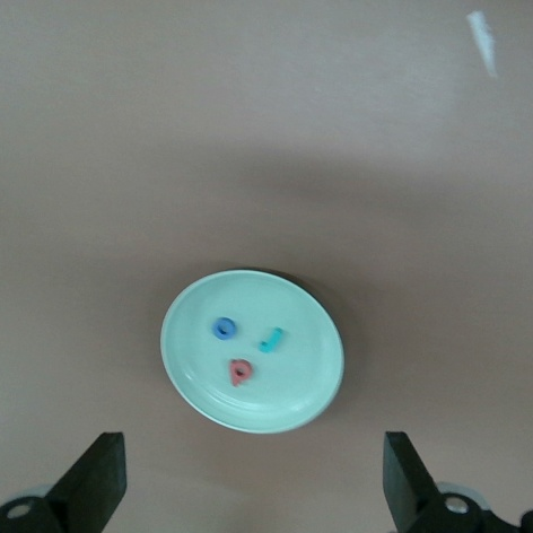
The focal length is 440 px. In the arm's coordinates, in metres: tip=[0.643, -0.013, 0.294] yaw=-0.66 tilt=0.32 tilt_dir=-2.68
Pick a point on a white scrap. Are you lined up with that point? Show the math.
White scrap: pixel (477, 19)
Spot straight below the gripper: (315, 228)
Error right in the image ~ 0.132 m
Error up in the image ~ 0.180 m
Image right, in the arm's axes = (cos(yaw), sin(yaw)) = (cos(-0.66), sin(-0.66)) = (0.790, -0.613)
Image up, in the arm's axes = (-sin(yaw), cos(yaw)) = (0.613, 0.790)
Move = error right * image right + error up * image up = 0.132 * (0.790, -0.613) + 0.180 * (0.613, 0.790) = (0.215, 0.061) m
Target = tip + move = (0.643, -0.013) + (0.215, 0.061) = (0.858, 0.048) m
Length of the move = sqrt(0.215**2 + 0.061**2) = 0.223 m
Lined up (within 0.02 m)? 0.223 >= 0.02, so no
